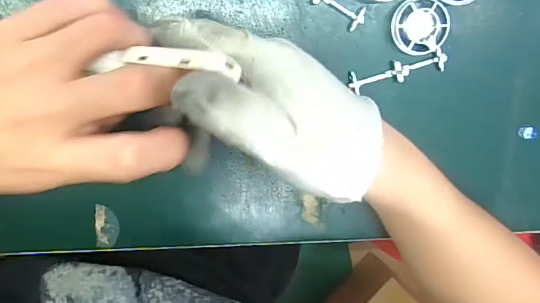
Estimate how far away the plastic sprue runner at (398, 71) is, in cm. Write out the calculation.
Edge pixels: (347, 85), (448, 58)
Actual size ≈ 7.3 cm
Apparent size = √((448 − 347)² + (85 − 58)²) = 105 px
Focal length ≈ 400 px
Depth = focal length × actual size / apparent size = 400 × 7.3 / 105 = 27.8 cm
